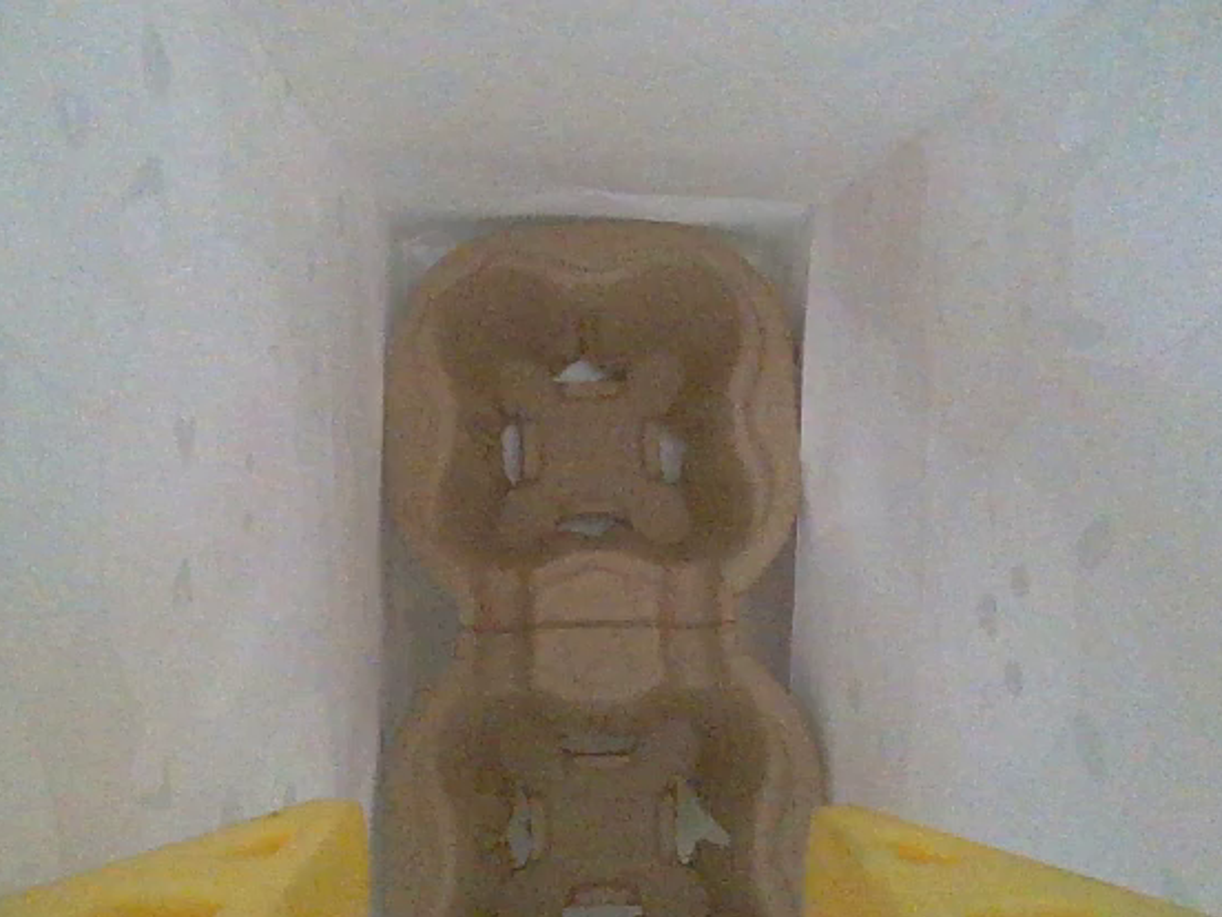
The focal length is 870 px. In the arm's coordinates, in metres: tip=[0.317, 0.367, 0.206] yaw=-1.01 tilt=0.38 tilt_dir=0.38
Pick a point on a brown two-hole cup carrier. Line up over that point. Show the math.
Brown two-hole cup carrier: at (592, 665)
Where the gripper would land: (549, 616)
Offset right in the image ≈ 0.011 m
Offset up in the image ≈ -0.013 m
Image right, in the arm's axes = (cos(yaw), sin(yaw)) = (cos(-1.01), sin(-1.01)) = (0.532, -0.847)
Image up, in the arm's axes = (-sin(yaw), cos(yaw)) = (0.847, 0.532)
Move = offset right * image right + offset up * image up = 0.011 * (0.532, -0.847) + (-0.013) * (0.847, 0.532) = (-0.005, -0.016) m
Goal = tip + move = (0.317, 0.367) + (-0.005, -0.016) = (0.312, 0.351) m
Distance to move = sqrt((-0.005)^2 + (-0.016)^2) = 0.017 m
Lined up to begin with (within 0.02 m)? 0.017 < 0.02, so yes
